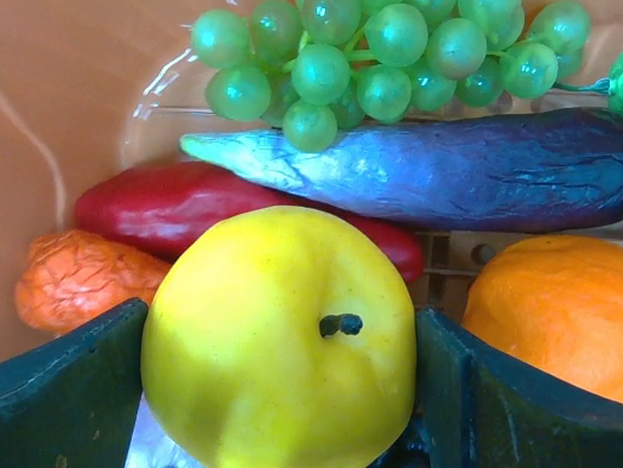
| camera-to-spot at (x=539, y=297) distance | 0.160m |
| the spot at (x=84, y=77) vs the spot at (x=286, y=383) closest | The spot at (x=286, y=383) |
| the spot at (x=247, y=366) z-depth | 0.111m |
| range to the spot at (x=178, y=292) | 0.121m |
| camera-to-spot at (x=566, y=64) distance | 0.187m |
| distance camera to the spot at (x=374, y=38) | 0.156m |
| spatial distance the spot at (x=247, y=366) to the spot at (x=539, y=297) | 0.099m |
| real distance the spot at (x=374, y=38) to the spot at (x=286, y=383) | 0.105m |
